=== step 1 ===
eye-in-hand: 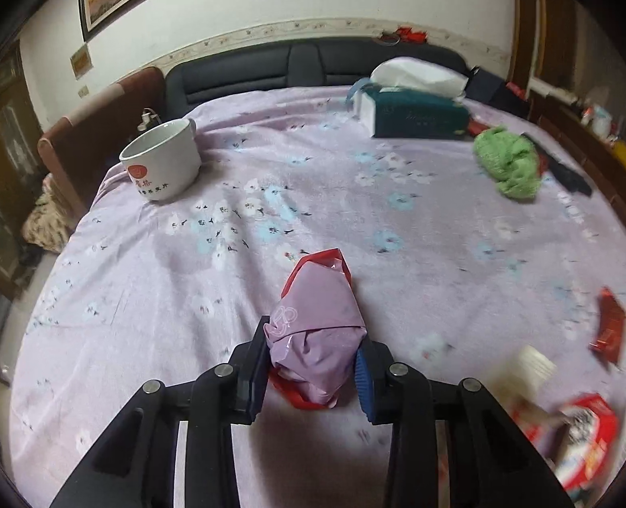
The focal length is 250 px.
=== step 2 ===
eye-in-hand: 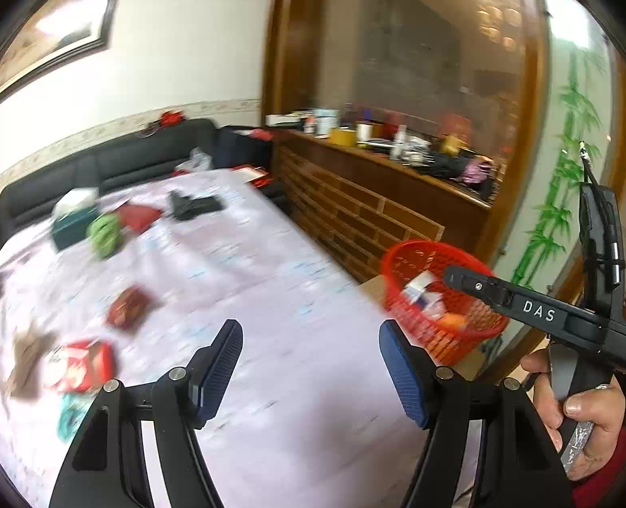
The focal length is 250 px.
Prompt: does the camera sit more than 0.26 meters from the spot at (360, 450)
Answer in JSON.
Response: {"estimate": false}

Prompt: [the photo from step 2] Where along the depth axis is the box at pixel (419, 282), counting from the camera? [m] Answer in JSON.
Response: {"estimate_m": 0.396}

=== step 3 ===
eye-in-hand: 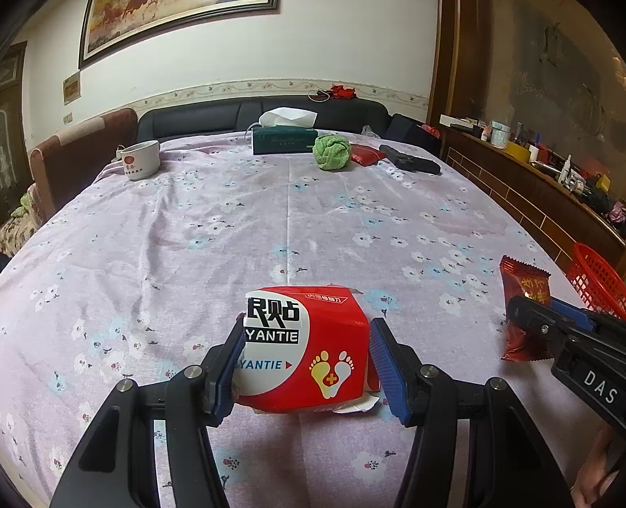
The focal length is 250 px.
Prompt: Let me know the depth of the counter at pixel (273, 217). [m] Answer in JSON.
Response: {"estimate_m": 0.282}

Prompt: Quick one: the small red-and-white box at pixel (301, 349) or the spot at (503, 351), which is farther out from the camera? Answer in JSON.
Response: {"estimate": "spot at (503, 351)"}

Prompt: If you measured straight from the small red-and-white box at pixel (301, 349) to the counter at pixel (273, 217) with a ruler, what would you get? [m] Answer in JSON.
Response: {"estimate_m": 0.204}

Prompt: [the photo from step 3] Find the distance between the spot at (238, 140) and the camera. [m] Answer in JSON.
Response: {"estimate_m": 0.553}

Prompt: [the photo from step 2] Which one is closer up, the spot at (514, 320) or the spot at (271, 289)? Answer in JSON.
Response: {"estimate": "spot at (271, 289)"}

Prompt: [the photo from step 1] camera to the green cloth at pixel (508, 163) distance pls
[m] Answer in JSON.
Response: {"estimate_m": 0.186}

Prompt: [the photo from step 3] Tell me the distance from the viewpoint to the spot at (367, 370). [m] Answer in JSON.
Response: {"estimate_m": 0.110}

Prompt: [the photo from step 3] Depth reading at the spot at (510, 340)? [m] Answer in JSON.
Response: {"estimate_m": 0.117}

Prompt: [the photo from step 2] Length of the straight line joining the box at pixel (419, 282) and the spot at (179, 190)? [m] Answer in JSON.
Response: {"estimate_m": 0.586}

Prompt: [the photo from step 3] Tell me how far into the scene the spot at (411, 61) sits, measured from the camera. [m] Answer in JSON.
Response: {"estimate_m": 1.304}

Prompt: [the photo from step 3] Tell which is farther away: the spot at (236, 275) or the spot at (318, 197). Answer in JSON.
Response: {"estimate": "spot at (318, 197)"}

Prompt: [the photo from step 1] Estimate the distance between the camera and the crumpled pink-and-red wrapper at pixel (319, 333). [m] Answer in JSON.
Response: {"estimate_m": 0.092}

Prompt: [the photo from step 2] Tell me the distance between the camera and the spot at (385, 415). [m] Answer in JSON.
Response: {"estimate_m": 0.187}

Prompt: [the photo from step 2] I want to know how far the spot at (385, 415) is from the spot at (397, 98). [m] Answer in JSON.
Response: {"estimate_m": 0.918}

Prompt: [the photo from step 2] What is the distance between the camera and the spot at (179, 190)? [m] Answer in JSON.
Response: {"estimate_m": 0.551}

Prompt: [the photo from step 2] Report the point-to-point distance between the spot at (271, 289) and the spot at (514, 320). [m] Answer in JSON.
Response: {"estimate_m": 0.736}

